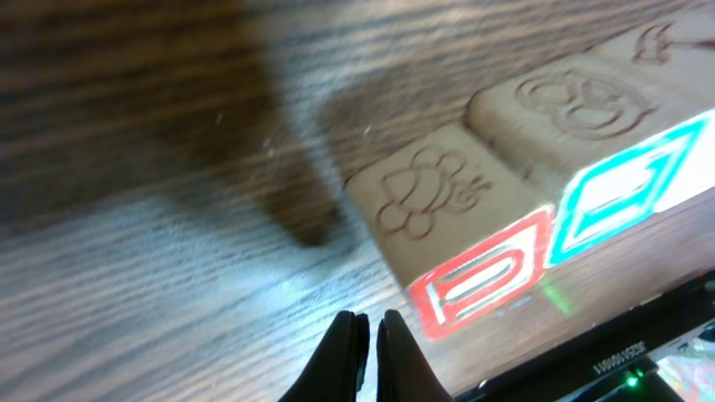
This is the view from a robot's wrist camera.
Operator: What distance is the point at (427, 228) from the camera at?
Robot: Around 6.6 centimeters.
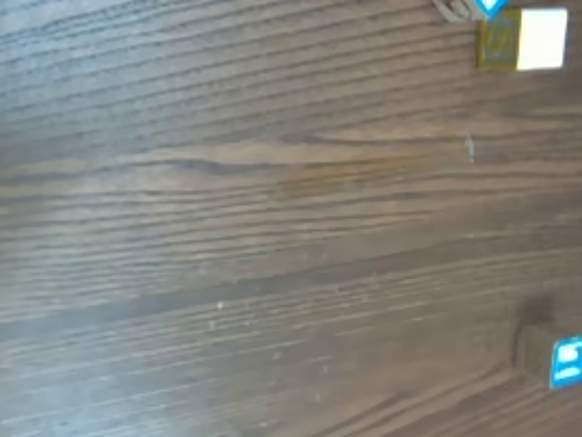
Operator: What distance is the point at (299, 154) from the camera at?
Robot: Around 37.0 centimeters.
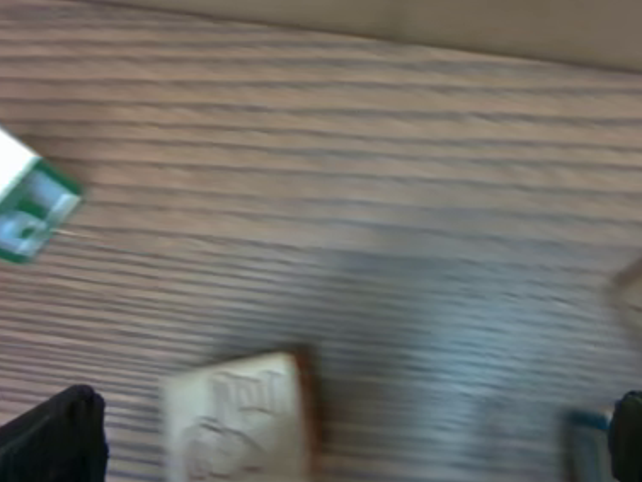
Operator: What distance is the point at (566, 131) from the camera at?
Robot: Around 17.2 centimeters.
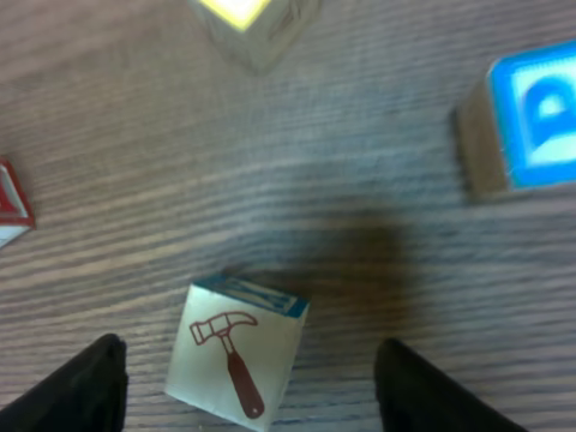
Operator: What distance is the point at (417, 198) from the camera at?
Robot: Around 12.3 centimeters.
